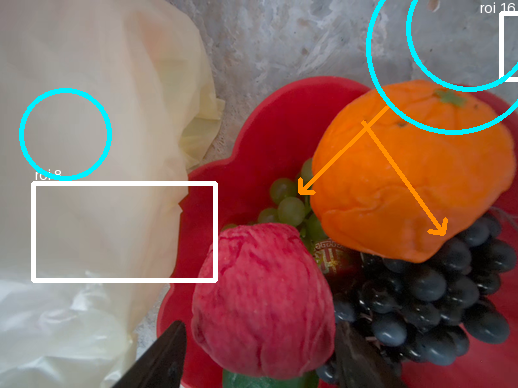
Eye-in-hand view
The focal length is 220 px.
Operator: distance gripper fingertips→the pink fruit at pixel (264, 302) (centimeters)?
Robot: 1.6
